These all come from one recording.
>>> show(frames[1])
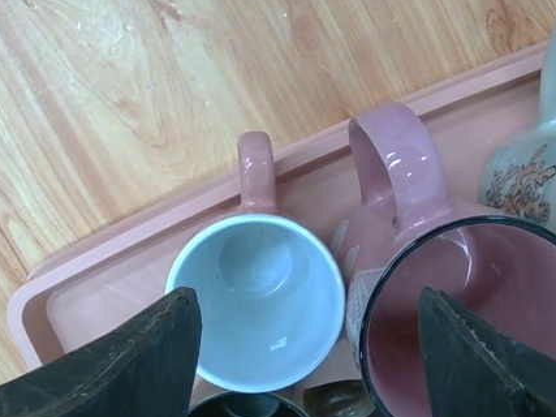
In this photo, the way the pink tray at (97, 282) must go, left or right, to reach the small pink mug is right.
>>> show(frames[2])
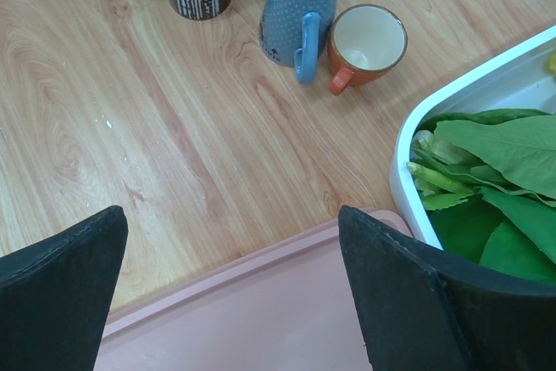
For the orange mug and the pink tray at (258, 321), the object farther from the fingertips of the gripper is the orange mug.
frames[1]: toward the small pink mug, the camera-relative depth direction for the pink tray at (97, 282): closer
